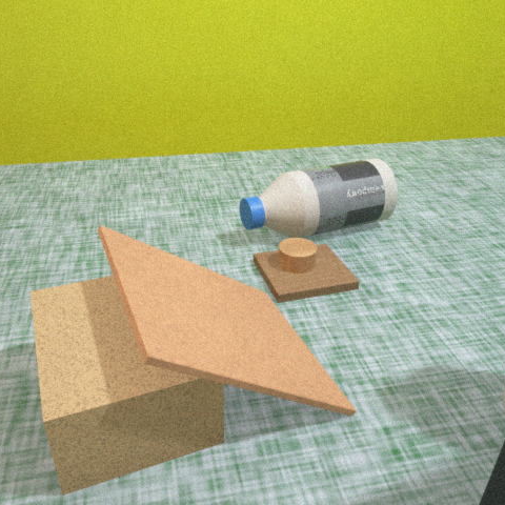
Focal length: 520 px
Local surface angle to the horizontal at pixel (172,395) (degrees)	90
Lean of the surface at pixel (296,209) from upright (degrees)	16
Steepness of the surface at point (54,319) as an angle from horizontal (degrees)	0
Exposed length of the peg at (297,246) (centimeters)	1.7
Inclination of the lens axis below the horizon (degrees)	31
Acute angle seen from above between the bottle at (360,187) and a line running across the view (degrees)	25
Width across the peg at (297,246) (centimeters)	3.3
